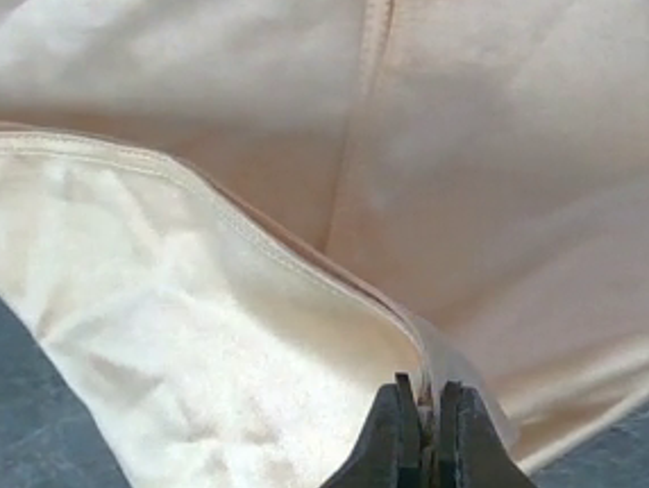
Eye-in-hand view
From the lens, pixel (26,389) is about 34.0cm away.
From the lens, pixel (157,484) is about 29.3cm away.
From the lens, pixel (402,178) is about 27.2cm away.
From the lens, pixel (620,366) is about 24.2cm away.
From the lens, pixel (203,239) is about 25.0cm away.
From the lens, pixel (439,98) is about 26.5cm away.
